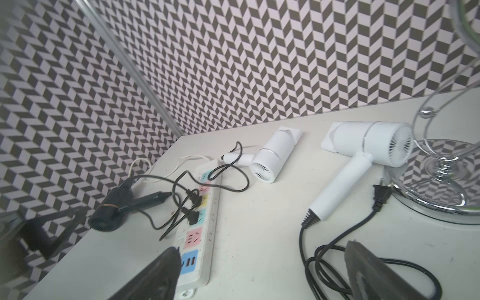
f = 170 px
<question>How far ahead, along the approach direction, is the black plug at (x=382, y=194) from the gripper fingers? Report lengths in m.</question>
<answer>0.144 meters</answer>
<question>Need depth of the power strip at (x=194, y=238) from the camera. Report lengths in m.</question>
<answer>0.318 meters</answer>
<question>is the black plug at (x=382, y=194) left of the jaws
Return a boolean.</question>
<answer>false</answer>
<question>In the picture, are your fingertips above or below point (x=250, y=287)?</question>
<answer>above</answer>
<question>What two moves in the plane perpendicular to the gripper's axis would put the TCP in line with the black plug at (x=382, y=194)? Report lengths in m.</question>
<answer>right: 0.199 meters; down: 0.077 meters</answer>
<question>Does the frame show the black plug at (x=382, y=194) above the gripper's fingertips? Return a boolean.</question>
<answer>true</answer>
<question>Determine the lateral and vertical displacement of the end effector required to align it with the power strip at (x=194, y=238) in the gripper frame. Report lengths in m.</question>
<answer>left: 0.109 meters; down: 0.186 meters</answer>
